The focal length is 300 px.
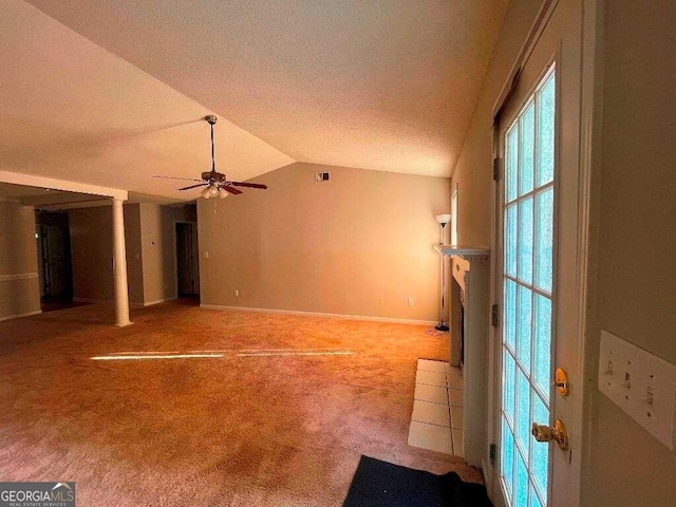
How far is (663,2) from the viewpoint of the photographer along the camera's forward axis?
43 centimetres

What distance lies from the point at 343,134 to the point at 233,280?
4.10 m

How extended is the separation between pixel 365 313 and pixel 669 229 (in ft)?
17.1

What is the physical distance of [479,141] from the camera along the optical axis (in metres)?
2.05

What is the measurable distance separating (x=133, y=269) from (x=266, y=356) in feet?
16.3

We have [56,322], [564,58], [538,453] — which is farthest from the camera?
[56,322]

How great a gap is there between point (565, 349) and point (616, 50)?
638 millimetres

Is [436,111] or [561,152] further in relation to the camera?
[436,111]

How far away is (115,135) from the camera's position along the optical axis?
335 cm

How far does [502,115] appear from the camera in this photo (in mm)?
1440

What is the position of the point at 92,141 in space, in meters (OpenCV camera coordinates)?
(-2.76, -1.27, 3.38)

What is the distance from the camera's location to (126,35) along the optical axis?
192 cm

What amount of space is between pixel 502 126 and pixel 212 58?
6.39ft

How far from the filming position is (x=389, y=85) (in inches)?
82.4

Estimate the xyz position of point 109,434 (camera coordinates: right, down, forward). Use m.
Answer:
(-1.67, 1.32, 2.20)

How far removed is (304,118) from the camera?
10.3 feet

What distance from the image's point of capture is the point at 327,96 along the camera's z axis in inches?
97.6

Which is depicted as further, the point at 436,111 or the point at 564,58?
the point at 436,111

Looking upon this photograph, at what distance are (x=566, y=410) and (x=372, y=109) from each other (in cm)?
246

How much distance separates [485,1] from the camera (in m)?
1.29

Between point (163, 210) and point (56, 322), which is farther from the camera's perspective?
point (163, 210)

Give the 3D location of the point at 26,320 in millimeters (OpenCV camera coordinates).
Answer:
(-5638, 1216, 5453)

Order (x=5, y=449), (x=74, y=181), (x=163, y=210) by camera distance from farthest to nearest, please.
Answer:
1. (x=163, y=210)
2. (x=74, y=181)
3. (x=5, y=449)
